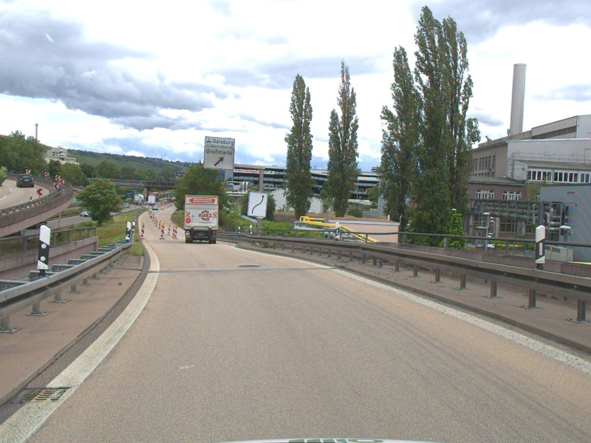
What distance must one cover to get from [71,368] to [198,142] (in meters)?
49.8

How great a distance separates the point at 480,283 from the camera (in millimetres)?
13223

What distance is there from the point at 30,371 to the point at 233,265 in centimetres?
1361

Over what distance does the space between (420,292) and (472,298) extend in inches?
60.5

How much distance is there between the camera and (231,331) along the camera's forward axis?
813 cm

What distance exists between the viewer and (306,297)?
38.5 ft

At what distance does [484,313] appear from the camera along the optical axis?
9.57 m

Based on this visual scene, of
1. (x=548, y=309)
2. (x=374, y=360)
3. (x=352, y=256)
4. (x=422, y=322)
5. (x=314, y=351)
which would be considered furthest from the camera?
(x=352, y=256)

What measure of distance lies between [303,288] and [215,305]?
299 cm

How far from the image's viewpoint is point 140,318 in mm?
9270

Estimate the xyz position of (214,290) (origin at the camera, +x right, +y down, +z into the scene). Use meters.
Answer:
(-1.76, 1.42, 12.94)

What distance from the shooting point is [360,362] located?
252 inches

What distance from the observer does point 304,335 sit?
25.9ft

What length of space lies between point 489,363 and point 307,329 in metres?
2.83

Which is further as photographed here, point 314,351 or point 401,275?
point 401,275

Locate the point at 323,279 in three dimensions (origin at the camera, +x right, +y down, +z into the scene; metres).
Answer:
(0.69, 1.39, 14.99)

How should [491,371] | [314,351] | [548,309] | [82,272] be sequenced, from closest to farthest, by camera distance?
[491,371]
[314,351]
[548,309]
[82,272]

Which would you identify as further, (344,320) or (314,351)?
(344,320)

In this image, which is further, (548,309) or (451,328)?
(548,309)

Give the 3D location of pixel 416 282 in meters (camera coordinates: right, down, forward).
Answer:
(2.76, 1.32, 13.57)

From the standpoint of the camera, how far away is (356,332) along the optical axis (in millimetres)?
8109

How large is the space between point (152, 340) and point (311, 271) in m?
9.87

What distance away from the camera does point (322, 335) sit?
26.1ft
